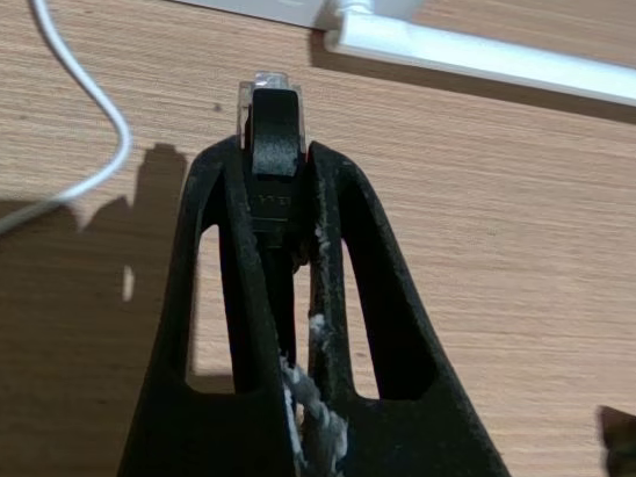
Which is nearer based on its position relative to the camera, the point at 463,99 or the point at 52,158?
the point at 52,158

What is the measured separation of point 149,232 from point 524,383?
12.8 centimetres

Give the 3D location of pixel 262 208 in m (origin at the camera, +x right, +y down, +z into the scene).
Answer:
(-0.009, -0.005, 0.114)

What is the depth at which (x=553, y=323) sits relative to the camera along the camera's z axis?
0.874 ft

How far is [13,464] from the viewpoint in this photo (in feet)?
0.56

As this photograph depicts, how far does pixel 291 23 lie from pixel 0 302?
0.468ft

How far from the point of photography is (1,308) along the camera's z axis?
18.2cm

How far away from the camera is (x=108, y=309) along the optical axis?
194 mm

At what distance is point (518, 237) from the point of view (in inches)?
10.90

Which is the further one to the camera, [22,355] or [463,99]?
[463,99]

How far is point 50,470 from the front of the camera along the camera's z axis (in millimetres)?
172

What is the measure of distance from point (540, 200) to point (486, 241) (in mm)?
34

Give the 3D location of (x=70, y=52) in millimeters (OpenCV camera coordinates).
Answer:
(-76, -57, 219)

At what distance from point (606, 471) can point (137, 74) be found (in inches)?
7.46

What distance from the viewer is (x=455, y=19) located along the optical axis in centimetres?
31.4

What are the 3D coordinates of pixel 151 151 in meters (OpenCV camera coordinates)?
(-0.051, -0.026, 0.221)

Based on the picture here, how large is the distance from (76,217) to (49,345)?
0.04 m

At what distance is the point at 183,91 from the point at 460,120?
107 mm

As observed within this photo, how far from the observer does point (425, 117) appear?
27.9 cm

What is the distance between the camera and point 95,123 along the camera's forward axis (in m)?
0.22
